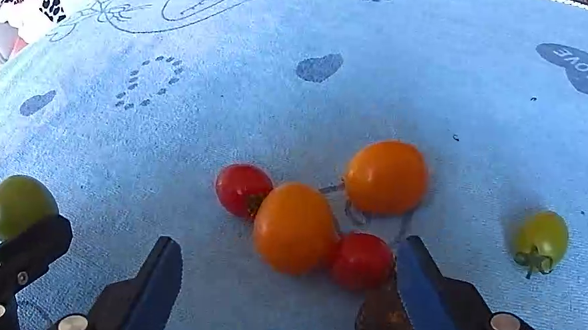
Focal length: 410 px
| the orange fruit seen at <384, 177> distance from viewpoint | 7 inches. |
